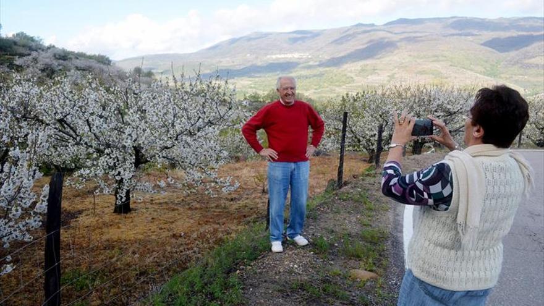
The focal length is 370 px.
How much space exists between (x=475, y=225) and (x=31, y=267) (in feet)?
26.7

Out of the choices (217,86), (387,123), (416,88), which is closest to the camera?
(217,86)

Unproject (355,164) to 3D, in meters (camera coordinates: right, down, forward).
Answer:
(4.78, 0.64, 21.47)

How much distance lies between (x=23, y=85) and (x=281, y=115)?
28.9ft

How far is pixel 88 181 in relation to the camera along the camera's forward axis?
51.1 ft

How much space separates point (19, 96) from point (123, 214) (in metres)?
4.09

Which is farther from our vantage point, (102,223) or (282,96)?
(102,223)

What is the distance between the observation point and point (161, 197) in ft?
43.4

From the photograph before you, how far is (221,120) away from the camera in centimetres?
1166

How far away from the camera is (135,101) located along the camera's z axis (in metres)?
10.8

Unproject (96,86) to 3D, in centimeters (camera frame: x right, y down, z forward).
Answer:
(-531, -202, 1130)

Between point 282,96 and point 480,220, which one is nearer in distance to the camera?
point 480,220

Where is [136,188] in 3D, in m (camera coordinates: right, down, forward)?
(-3.76, 1.00, 10.41)

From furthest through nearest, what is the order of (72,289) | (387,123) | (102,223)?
(387,123)
(102,223)
(72,289)

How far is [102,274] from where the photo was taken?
274 inches

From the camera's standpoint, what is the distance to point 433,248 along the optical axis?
2.15 metres

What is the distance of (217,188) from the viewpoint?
14.8 meters

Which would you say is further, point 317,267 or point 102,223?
point 102,223

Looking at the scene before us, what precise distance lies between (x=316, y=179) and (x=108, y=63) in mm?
40767

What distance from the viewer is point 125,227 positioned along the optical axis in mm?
9688

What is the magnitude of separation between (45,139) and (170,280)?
199 inches

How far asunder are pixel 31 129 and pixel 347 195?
25.4ft

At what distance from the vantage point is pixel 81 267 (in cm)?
727
